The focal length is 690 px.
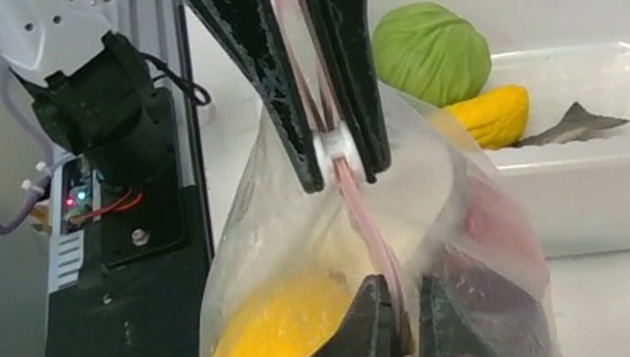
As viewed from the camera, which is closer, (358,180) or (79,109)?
(358,180)

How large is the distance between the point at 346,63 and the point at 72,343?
0.449 m

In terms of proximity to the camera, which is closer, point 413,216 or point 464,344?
point 464,344

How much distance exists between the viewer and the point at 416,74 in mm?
529

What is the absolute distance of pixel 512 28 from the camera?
23.98 inches

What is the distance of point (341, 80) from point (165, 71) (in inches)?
20.89

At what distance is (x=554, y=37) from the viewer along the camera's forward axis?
1.995 feet

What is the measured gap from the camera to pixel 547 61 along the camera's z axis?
606 mm

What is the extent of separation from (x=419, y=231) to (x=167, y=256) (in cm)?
43.0

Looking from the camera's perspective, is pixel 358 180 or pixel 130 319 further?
pixel 130 319

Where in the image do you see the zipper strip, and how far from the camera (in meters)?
[368, 228], 0.153 meters

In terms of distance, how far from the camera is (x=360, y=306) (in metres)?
0.122

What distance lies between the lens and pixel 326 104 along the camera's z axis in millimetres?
157

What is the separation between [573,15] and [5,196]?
1.748ft

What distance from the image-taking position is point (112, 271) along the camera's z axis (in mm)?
566

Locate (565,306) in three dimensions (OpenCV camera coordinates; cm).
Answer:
(17.3, 8.8, 45.6)

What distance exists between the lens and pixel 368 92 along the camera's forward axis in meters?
0.154

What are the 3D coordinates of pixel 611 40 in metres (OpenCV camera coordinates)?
(0.266, -0.124, 0.594)
